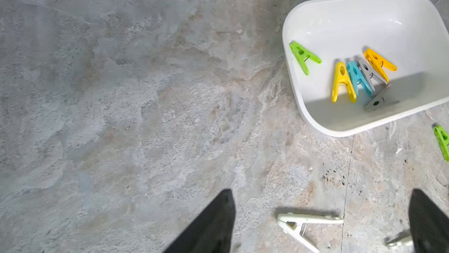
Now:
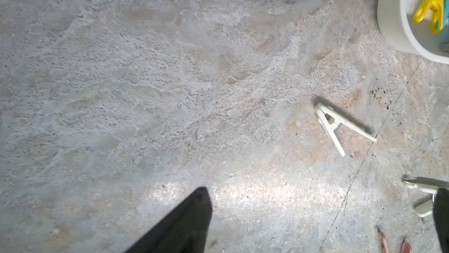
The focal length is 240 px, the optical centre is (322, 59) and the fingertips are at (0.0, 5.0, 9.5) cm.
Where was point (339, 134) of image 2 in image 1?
[309, 233]
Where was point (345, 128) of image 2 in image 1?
[311, 225]
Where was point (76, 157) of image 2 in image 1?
out of view
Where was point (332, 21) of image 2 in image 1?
[265, 137]
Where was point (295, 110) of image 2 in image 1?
[260, 232]
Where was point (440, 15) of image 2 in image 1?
[350, 87]
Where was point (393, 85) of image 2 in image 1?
[340, 161]
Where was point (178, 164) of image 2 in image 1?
out of view
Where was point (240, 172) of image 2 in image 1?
out of view
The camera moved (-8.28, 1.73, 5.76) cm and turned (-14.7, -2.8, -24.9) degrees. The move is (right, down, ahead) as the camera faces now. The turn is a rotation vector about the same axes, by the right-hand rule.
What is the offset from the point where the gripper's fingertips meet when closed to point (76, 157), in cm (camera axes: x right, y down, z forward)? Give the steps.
In image 1: out of view, so can't triangulate
Depth by eye ~ 19.7 cm
Right of the camera ~ -20.3 cm
Down from the camera ~ 7.5 cm
Offset = (right, down, depth) - fingertips = (-20.3, 7.5, 19.7) - (0.0, 5.0, 9.5) = (-20.3, 2.5, 10.2) cm
Between the fingers? no
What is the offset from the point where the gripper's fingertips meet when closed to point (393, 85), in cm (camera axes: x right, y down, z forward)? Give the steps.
In image 1: (340, 161)
Lens distortion: small
With the camera's turn undone = (340, 161) rotated by (14.7, 2.8, 24.9) degrees = (321, 97)
Shift in x = 321 - 393 = -72 px
Pixels from centre = 321 - 322 = -1 px
Depth = (focal length * move right - pixels from centre * move ahead) / shift = (240 * (-8.28) - (-1) * 5.76) / (-72) = (-1987.2 - (-5.76)) / (-72) = -1981.44 / (-72) = 27.5 cm
Right of the camera ~ 8.2 cm
Down from the camera ~ 2.8 cm
Offset = (right, down, depth) - fingertips = (8.2, 2.8, 27.5) - (0.0, 5.0, 9.5) = (8.2, -2.2, 18.0) cm
Between the fingers? no
